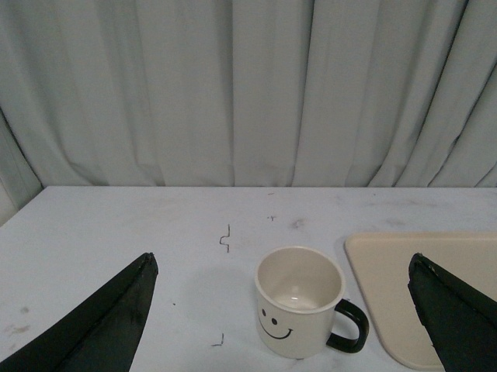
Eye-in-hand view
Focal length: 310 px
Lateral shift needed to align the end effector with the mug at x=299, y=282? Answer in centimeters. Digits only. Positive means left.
-5.6
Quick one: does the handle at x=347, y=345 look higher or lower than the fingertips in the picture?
lower
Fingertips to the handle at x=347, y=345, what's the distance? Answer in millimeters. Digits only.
287
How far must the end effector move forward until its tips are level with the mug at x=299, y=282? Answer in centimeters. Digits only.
20.1
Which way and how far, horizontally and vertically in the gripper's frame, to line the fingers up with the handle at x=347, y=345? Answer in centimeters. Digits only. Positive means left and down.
[-9.8, 23.9]
